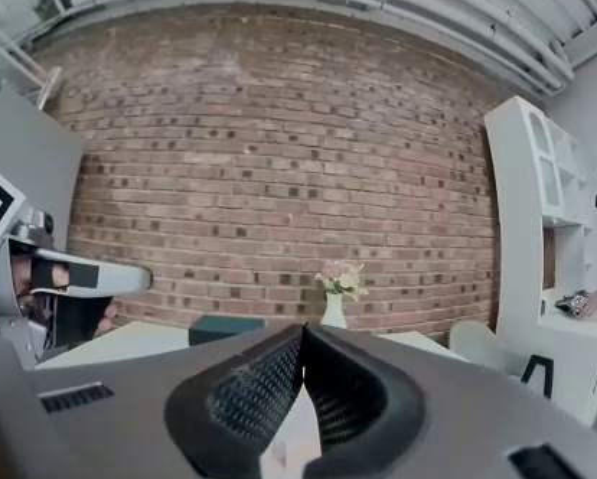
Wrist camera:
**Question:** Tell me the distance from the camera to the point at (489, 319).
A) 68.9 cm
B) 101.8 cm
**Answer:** B

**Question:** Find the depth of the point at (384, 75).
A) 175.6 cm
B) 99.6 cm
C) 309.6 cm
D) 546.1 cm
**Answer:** B

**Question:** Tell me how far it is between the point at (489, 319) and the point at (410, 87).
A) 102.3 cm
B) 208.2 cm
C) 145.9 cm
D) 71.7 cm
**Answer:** C

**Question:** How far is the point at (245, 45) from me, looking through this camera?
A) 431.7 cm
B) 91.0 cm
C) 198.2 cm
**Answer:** B

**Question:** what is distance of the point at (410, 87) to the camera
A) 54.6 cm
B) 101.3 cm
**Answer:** B

